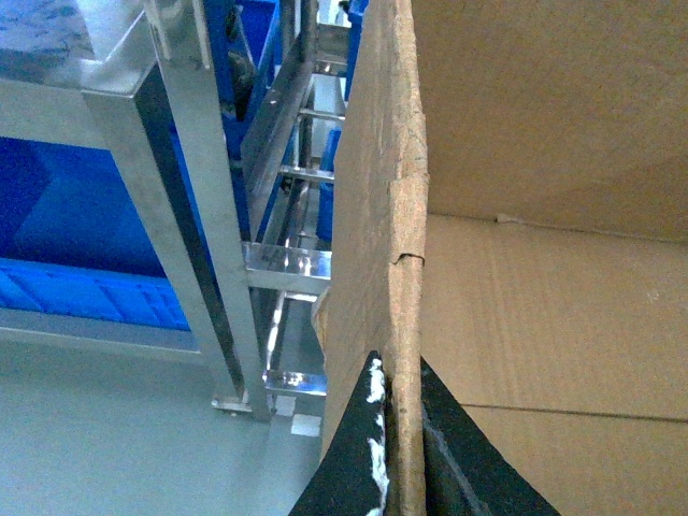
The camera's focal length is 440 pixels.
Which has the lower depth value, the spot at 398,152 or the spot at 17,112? The spot at 398,152
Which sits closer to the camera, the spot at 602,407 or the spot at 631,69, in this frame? The spot at 631,69
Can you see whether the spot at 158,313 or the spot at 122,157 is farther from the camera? The spot at 158,313
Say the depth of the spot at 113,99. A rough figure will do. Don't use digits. Thirty-one centimetres
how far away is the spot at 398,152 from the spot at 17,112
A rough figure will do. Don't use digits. Thirty-five centimetres
